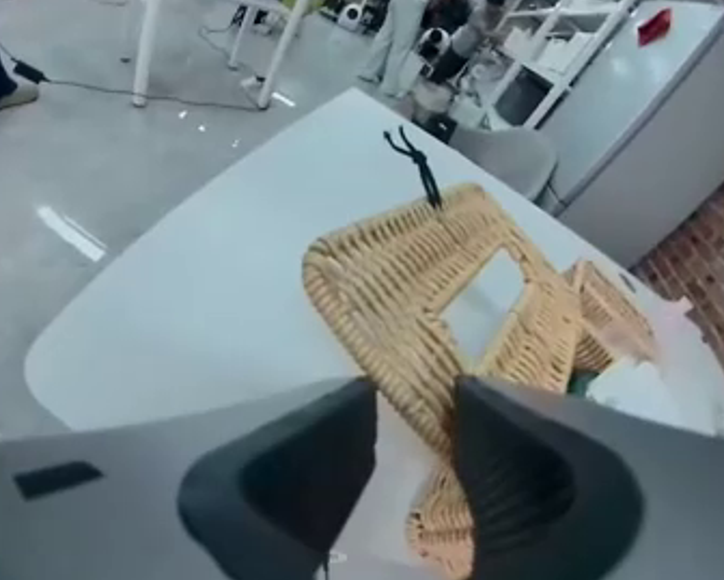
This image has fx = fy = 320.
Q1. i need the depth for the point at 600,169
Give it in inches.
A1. 32.9 inches

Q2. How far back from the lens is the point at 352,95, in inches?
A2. 19.7 inches

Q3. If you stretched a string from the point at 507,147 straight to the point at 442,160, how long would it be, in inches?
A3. 33.1 inches

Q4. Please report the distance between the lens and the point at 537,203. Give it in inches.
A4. 41.3 inches

